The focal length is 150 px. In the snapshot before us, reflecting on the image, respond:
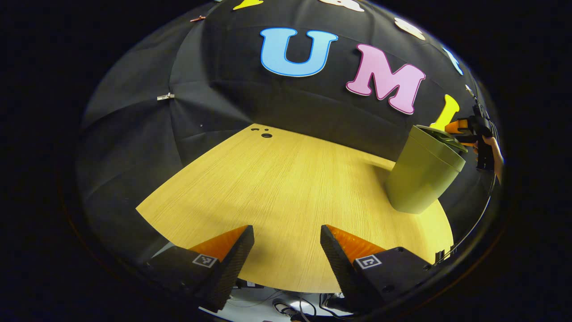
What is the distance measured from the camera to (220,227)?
25.4cm

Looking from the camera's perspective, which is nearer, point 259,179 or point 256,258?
point 256,258

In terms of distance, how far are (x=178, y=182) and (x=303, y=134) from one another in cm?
66.3

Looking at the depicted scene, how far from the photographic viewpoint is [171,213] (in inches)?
9.43

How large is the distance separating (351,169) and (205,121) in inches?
31.17

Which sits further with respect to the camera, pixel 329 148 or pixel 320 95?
pixel 329 148

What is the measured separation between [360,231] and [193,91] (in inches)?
37.89

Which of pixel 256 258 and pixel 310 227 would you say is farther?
pixel 310 227

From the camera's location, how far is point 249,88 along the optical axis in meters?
0.597

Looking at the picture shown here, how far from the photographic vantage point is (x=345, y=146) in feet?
2.427

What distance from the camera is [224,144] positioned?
0.572 m

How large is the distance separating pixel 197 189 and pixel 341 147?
68.6 cm

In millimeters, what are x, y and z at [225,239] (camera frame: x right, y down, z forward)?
(-56, 80, 108)

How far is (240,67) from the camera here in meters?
0.517

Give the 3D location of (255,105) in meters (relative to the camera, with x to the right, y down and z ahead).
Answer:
(-0.155, -0.345, 0.664)

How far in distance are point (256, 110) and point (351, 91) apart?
1.570ft

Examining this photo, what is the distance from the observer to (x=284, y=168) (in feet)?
1.597

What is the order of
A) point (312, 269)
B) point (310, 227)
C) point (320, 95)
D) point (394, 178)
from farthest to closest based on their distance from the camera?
point (320, 95), point (394, 178), point (310, 227), point (312, 269)

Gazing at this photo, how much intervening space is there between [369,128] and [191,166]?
77.7cm

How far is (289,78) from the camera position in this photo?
53.0 centimetres

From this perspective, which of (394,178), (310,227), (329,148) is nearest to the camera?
(310,227)

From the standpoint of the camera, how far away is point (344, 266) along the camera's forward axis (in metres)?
0.072

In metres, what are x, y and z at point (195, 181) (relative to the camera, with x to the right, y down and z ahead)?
(-0.264, 0.055, 0.357)
